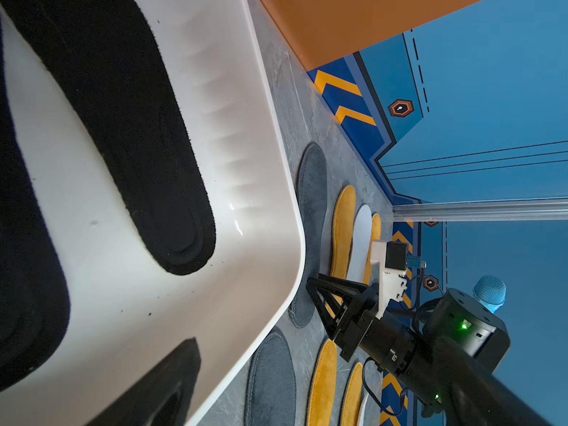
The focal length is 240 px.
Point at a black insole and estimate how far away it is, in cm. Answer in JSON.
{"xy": [92, 42], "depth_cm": 15.2}
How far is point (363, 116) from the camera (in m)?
0.492
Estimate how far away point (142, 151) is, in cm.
17.6
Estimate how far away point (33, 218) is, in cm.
12.8
